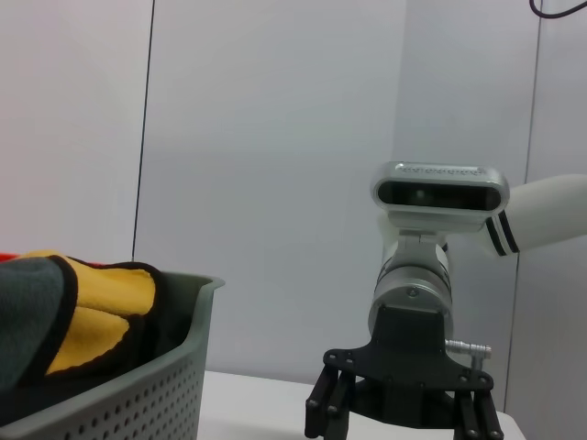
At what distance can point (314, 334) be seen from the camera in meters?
0.820

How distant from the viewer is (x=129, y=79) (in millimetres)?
812

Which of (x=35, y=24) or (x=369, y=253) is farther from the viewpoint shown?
(x=369, y=253)

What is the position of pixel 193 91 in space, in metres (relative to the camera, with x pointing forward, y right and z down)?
(0.851, -0.143, -0.200)

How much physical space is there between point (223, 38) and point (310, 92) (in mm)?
157

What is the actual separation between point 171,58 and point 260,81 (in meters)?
0.142

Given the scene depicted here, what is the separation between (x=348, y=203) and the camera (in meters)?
0.812

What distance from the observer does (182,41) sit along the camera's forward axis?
2.806 feet

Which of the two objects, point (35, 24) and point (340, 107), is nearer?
point (35, 24)

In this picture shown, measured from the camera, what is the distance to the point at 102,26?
2.419 feet

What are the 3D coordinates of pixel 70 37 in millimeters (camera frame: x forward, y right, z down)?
(670, -258, -221)

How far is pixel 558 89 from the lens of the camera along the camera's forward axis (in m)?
0.778

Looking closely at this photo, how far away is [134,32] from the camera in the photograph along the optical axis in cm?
81.7

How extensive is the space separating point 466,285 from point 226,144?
0.409m

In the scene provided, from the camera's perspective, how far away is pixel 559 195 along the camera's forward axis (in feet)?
1.887

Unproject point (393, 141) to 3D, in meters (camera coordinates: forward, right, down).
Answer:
(0.809, 0.154, -0.117)

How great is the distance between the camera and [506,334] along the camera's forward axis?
2.629 ft

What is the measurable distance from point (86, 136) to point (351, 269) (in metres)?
0.403

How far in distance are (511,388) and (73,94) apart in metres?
0.710

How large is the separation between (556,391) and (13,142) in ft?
2.523

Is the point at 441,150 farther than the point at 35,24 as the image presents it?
Yes
